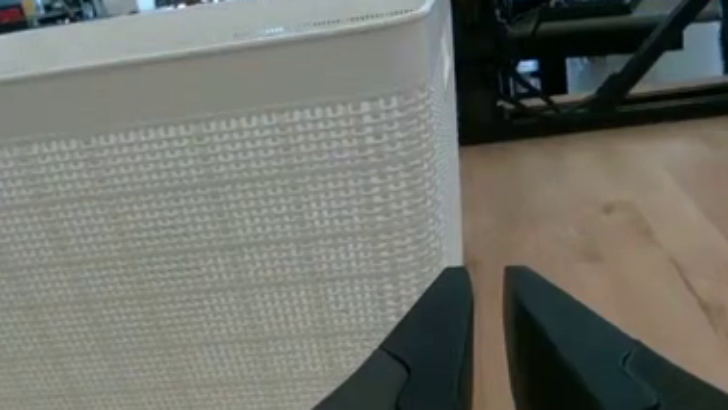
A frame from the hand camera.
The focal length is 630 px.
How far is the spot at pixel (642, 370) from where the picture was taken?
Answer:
6.6 cm
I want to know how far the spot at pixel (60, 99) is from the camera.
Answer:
22.8 cm
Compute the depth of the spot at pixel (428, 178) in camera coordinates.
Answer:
23.6 cm
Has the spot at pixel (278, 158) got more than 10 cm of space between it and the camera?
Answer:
yep
